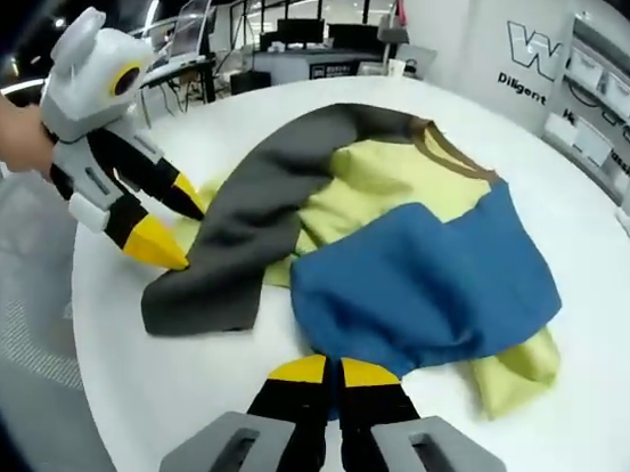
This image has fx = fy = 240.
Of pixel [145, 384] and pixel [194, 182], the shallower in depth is pixel [145, 384].
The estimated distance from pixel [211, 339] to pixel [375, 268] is 11.4 cm.
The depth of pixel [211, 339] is 13.6 cm.
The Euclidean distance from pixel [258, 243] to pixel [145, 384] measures 13.2 cm.
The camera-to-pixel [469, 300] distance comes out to 11.1 cm.
